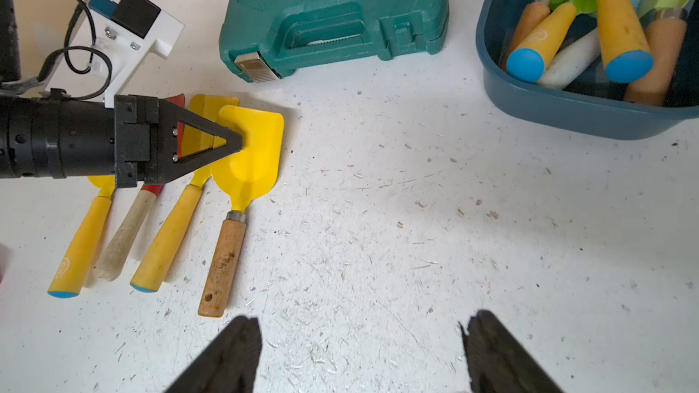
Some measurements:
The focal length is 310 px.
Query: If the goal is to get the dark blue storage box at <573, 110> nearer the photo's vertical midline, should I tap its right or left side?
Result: Right.
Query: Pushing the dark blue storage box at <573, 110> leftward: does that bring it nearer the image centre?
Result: Yes.
